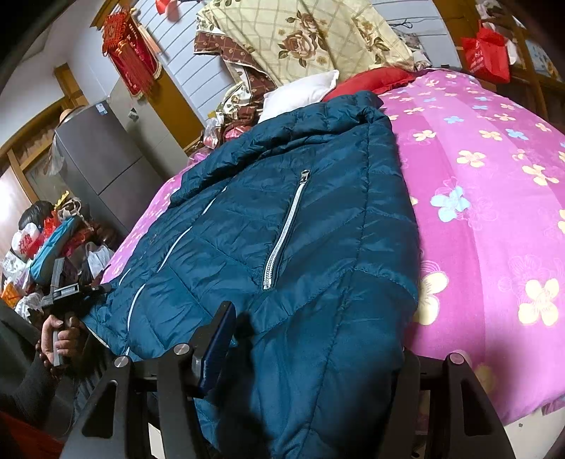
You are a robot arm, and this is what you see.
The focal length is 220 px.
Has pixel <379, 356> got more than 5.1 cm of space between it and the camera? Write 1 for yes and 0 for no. 1
